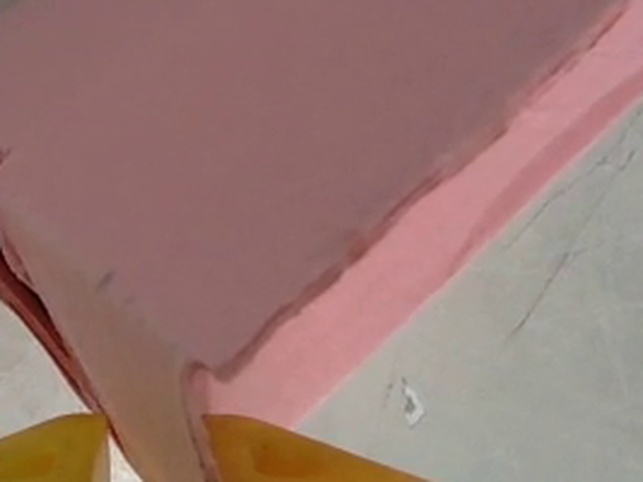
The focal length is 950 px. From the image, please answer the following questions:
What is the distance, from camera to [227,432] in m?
0.09

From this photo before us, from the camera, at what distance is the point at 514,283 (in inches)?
9.88

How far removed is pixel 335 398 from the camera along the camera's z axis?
0.753 ft

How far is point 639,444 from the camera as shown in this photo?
0.28 metres

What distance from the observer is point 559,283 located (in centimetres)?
25.9

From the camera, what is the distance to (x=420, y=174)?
0.239ft

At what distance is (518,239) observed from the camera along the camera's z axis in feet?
0.82

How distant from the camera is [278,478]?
0.08m
